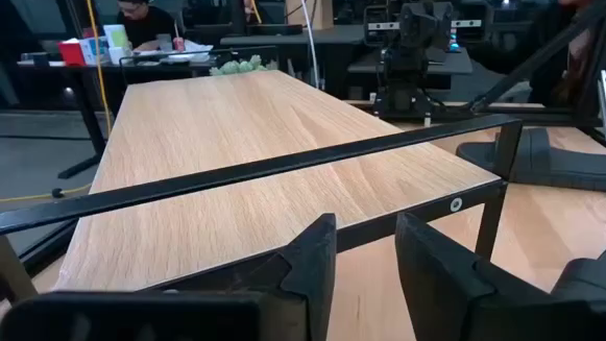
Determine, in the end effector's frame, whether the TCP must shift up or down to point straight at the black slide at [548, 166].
down
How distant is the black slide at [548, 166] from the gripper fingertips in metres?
0.444
